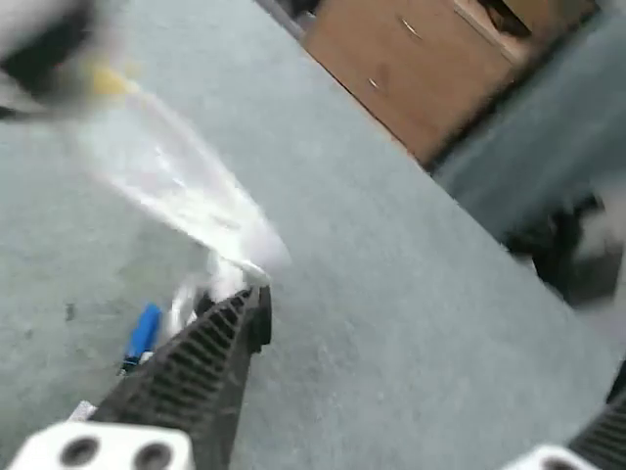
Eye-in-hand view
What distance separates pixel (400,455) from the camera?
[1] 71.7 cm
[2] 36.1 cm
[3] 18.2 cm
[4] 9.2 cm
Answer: 2
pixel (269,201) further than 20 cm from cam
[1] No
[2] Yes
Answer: 2
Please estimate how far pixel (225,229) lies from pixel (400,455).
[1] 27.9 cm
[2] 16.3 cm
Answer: 1
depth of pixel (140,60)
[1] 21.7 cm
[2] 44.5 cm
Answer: 2
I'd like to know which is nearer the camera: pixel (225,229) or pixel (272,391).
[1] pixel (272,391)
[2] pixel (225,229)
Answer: 2
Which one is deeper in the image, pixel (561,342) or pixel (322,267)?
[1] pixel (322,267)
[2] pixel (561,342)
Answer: 2
